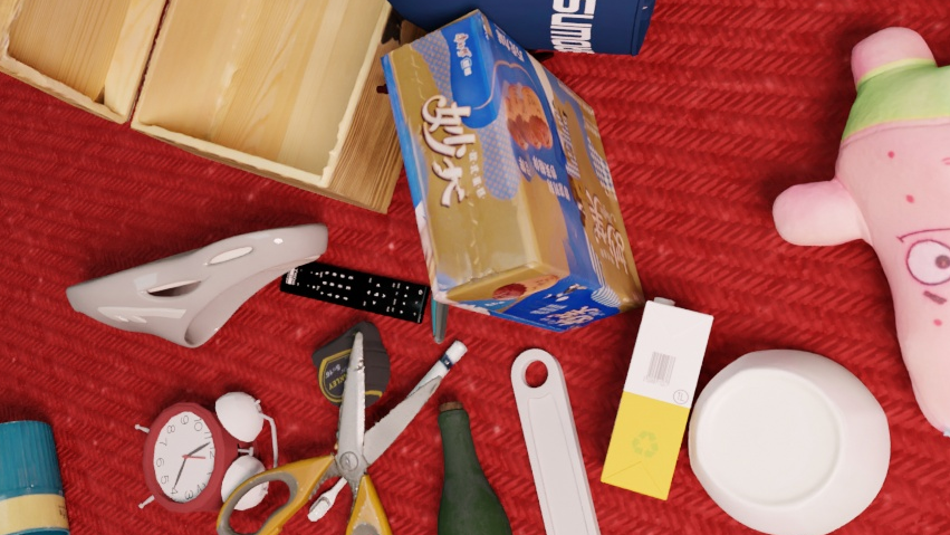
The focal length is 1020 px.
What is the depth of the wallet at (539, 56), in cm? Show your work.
Edge pixels: (375, 87), (554, 56)
True size ≈ 13.2 cm
Apparent size = √((554 - 375)² + (87 - 56)²) = 182 px
Distance from the camera = focal length · true size / apparent size = 1020 · 13.2 / 182 = 74.0 cm
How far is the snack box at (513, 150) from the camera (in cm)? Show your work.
Edge pixels: (468, 12), (553, 331)
True size ≈ 21.0 cm
Apparent size = √((553 - 468)² + (331 - 12)²) = 330 px
Distance from the camera = focal length · true size / apparent size = 1020 · 21.0 / 330 = 64.9 cm
